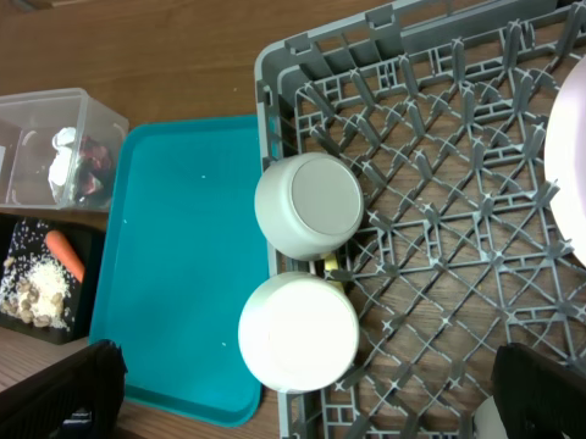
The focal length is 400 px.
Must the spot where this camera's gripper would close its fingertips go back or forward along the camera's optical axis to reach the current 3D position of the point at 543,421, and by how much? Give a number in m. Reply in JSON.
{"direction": "back", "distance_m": 0.019}

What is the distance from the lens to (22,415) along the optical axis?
0.064m

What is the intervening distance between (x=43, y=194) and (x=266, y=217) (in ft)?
1.805

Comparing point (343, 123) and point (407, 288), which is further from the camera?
point (343, 123)

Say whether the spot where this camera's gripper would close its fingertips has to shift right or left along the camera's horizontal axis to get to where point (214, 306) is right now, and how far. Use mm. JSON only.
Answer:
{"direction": "left", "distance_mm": 109}

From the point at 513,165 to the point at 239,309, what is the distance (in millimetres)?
368

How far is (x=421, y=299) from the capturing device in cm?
42.6

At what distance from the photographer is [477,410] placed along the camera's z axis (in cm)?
37.3

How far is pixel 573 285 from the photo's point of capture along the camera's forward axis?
1.201 feet

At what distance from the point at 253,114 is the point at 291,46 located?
140 millimetres

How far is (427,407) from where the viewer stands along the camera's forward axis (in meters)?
0.399

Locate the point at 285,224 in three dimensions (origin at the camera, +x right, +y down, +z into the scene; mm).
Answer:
(-7, 5, 384)

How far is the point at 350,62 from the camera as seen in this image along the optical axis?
1.590 feet

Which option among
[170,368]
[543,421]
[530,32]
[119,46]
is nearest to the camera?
[543,421]

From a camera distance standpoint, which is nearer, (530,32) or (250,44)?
(530,32)

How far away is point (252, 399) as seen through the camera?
0.491 metres

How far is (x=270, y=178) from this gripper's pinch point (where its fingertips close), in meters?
0.320

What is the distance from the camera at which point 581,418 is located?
0.210 feet

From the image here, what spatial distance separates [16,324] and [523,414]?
80.0cm

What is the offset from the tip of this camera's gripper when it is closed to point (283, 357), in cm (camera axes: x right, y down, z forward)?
(-1.1, 9.0, 26.3)

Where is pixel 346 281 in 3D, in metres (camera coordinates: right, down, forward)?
(0.062, 0.071, 0.456)

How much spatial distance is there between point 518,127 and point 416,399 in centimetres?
30.8

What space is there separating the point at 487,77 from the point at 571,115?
128mm

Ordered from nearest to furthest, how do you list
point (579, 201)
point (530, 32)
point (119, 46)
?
point (579, 201)
point (530, 32)
point (119, 46)

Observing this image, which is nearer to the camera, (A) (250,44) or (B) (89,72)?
(A) (250,44)

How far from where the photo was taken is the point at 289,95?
510mm

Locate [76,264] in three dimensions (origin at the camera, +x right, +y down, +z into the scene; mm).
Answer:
(-345, 71, 642)
